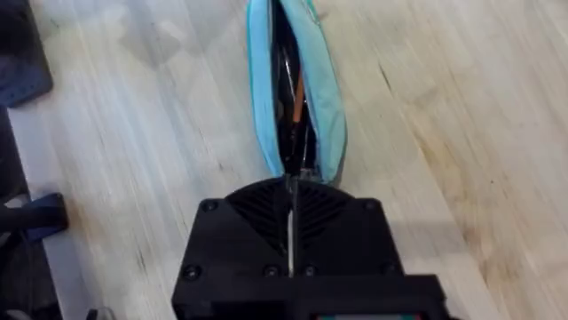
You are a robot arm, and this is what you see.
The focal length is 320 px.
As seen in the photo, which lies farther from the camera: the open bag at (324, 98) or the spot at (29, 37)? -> The spot at (29, 37)
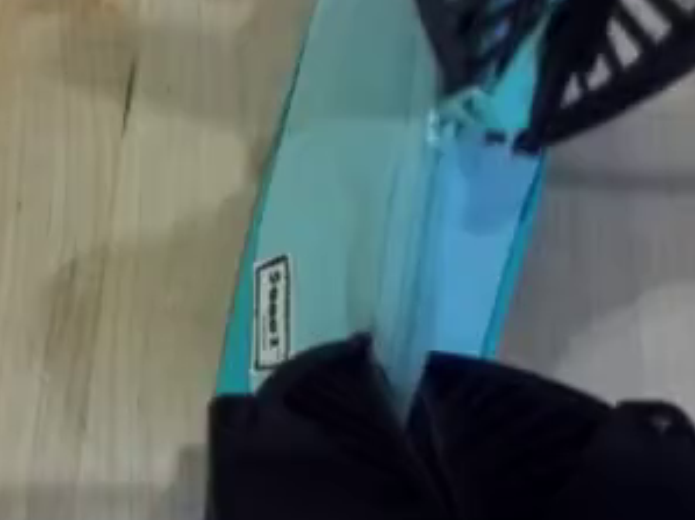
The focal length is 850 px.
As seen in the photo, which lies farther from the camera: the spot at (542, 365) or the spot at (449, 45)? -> The spot at (542, 365)
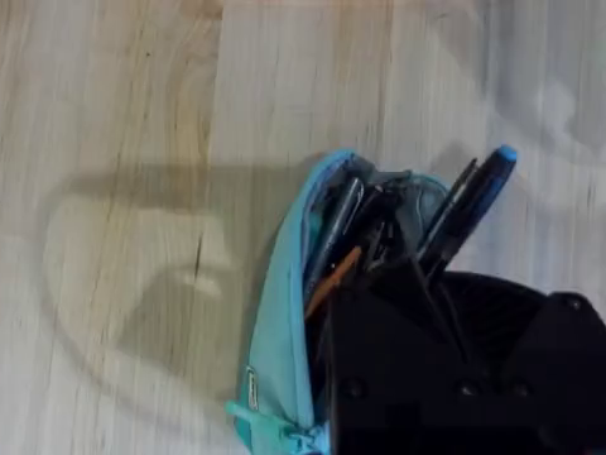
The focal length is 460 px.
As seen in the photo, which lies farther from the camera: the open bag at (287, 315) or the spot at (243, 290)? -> The spot at (243, 290)
